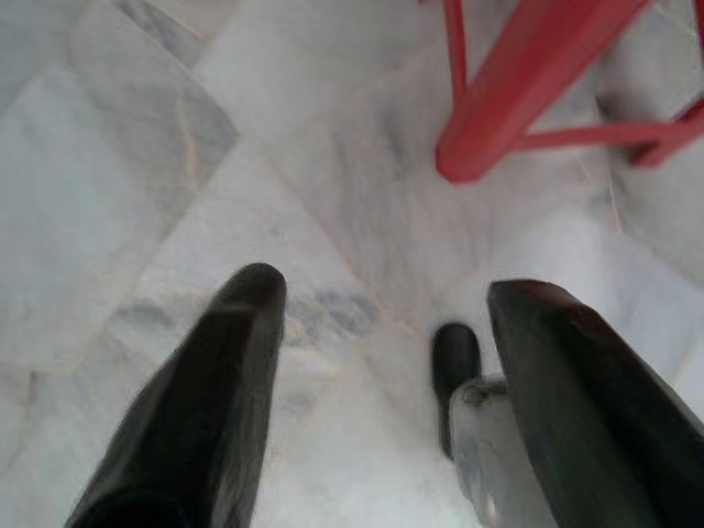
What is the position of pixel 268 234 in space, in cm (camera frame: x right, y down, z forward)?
(-13.0, -3.9, 65.9)

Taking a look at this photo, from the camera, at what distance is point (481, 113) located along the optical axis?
48.9cm

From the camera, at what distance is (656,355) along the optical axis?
63.4cm

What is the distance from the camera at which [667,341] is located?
636mm

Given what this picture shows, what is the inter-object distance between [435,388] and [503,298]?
1.860 feet

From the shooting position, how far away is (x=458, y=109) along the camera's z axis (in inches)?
21.82

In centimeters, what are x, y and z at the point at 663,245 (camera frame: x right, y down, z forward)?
(45.2, -2.3, 64.8)

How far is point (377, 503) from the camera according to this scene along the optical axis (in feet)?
2.044

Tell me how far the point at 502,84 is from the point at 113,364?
641 mm

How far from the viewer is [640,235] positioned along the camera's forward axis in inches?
25.58

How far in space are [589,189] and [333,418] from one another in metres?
0.503

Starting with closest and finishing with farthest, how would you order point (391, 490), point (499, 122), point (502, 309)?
point (502, 309) < point (499, 122) < point (391, 490)

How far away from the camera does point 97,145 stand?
2.232 ft

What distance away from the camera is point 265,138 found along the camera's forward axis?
0.669 meters

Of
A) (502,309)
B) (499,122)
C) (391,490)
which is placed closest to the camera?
(502,309)

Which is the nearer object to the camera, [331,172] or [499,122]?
[499,122]

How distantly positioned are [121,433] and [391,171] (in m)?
0.625

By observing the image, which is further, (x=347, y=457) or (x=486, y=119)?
(x=347, y=457)

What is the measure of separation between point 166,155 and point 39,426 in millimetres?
447

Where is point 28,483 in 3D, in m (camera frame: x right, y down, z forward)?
(-0.485, 0.328, 0.651)

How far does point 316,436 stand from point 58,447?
0.385 meters

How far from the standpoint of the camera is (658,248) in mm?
648

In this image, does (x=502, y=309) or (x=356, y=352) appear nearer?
(x=502, y=309)
